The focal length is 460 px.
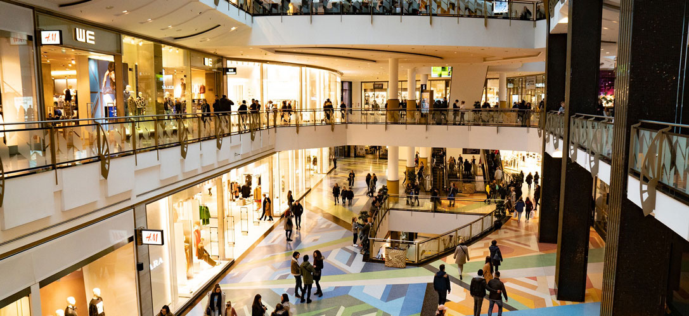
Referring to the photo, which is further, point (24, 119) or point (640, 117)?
point (24, 119)

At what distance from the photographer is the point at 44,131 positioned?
242 inches

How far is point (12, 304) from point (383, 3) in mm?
14771

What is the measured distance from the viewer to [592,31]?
10.0 meters

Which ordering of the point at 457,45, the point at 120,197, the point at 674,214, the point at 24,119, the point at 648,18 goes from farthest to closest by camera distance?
the point at 457,45, the point at 24,119, the point at 120,197, the point at 648,18, the point at 674,214

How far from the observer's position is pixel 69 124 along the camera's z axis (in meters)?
7.82

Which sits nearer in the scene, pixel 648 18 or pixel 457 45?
pixel 648 18

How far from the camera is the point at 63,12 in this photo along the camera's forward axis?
10.4 m

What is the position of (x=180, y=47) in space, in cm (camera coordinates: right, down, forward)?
(-580, -392, 1644)

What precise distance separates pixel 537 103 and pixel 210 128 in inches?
1328

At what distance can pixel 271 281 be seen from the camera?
12672 mm

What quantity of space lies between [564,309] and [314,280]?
596 cm

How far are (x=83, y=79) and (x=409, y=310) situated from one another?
1001 centimetres

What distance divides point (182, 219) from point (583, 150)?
914 centimetres

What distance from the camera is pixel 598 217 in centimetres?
1639

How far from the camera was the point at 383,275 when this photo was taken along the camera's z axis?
514 inches

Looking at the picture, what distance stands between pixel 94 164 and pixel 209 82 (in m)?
12.5

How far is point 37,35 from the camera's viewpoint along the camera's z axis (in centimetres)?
984

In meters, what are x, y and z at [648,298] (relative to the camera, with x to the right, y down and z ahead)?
(4.10, 1.90, 6.26)

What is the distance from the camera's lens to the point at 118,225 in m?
8.27

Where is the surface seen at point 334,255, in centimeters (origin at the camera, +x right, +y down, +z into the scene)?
(-33, 312, 1488)

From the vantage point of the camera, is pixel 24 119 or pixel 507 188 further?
pixel 507 188

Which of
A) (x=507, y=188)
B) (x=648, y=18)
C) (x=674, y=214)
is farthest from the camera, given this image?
(x=507, y=188)
